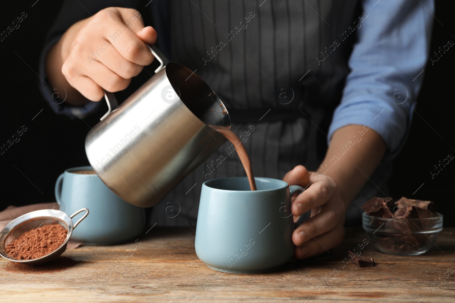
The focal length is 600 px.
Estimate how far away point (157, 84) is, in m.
0.59
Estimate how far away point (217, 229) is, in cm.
58.7
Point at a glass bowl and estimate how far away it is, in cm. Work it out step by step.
Pixel: (402, 233)
Edges: (363, 229), (437, 235)
Size in the image = √((437 - 363)² + (235 - 229)²) = 74 px
Physical size ≈ 7.9 cm
Distance from the camera = focal length · physical size / size in the image = 600 · 7.9 / 74 = 64.1 cm
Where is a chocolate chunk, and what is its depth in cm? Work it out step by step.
Pixel: (418, 203)
Edges: (398, 200), (434, 206)
Size in the image = √((434 - 398)² + (206 - 200)²) = 36 px
Physical size ≈ 3.9 cm
Distance from the camera = focal length · physical size / size in the image = 600 · 3.9 / 36 = 65.0 cm
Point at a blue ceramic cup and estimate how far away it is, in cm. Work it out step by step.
Pixel: (245, 224)
Edges: (194, 241), (308, 211)
Size in the image = √((308 - 194)² + (241 - 211)²) = 118 px
Physical size ≈ 11.4 cm
Distance from the camera = focal length · physical size / size in the image = 600 · 11.4 / 118 = 58.0 cm
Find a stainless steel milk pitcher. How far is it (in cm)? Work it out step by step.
Pixel: (156, 133)
Edges: (107, 185), (205, 83)
Size in the image = √((205 - 107)² + (185 - 83)²) = 141 px
Physical size ≈ 14.2 cm
Distance from the camera = focal length · physical size / size in the image = 600 · 14.2 / 141 = 60.4 cm
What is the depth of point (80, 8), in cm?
76.2
